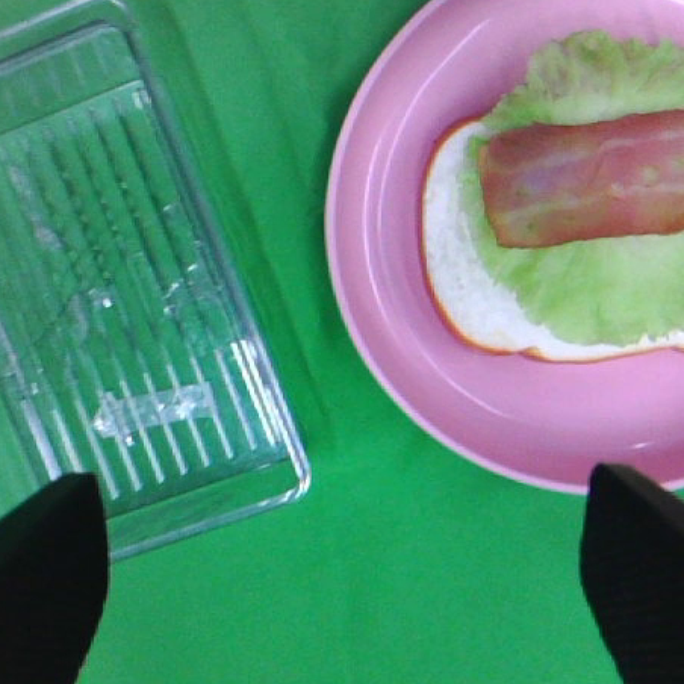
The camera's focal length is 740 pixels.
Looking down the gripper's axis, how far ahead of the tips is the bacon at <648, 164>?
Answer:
17.5 centimeters
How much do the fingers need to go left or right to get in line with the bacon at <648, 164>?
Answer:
right: 11.4 centimeters
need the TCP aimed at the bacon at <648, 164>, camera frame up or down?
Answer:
up
